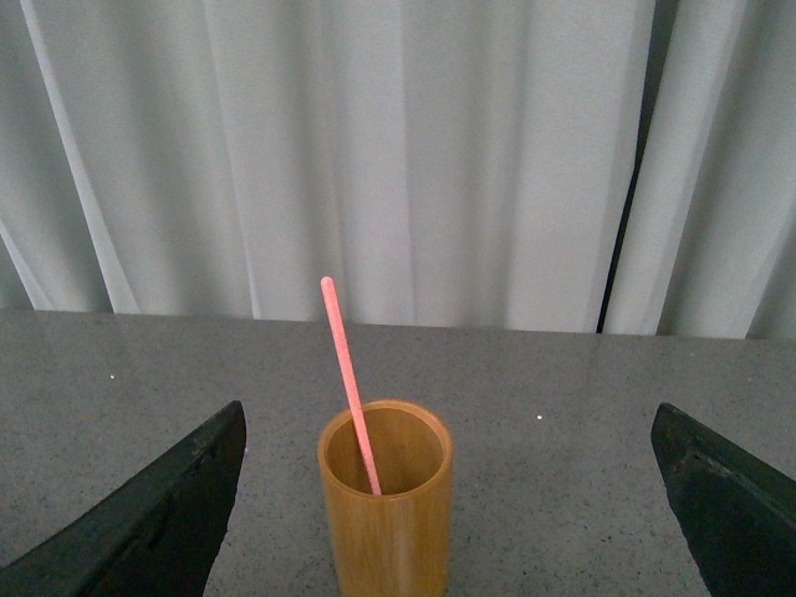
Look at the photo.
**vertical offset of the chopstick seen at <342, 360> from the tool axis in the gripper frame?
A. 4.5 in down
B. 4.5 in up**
A

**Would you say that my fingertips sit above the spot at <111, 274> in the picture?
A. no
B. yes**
A

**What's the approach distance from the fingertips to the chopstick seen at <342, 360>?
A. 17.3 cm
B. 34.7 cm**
A

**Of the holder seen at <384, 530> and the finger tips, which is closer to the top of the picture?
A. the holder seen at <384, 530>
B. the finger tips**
B

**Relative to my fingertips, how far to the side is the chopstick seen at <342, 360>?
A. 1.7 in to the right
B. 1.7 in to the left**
B

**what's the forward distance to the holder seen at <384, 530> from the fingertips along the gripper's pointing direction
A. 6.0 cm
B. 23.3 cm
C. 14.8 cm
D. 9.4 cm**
D

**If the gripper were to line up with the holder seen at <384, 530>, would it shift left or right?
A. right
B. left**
B

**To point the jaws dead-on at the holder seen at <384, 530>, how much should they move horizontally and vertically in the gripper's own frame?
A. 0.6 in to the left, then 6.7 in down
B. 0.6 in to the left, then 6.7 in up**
A

